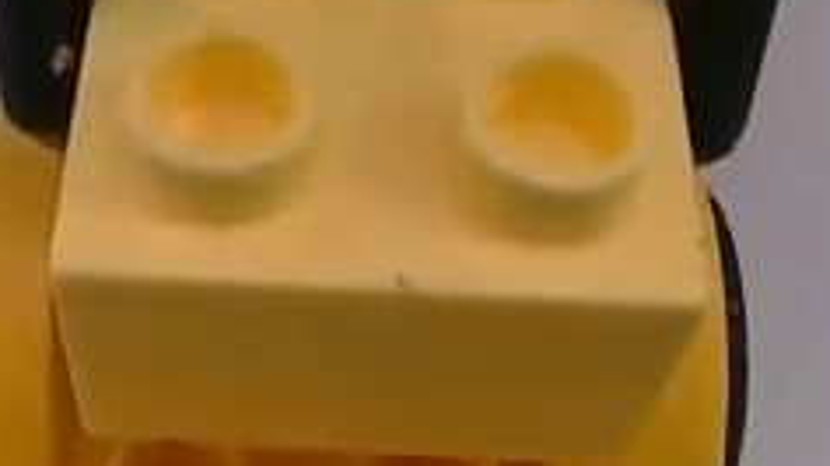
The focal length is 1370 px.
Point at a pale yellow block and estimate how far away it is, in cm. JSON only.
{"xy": [386, 324], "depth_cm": 6.9}
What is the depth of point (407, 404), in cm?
7.5
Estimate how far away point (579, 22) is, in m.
0.075
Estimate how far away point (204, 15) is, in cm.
7.5
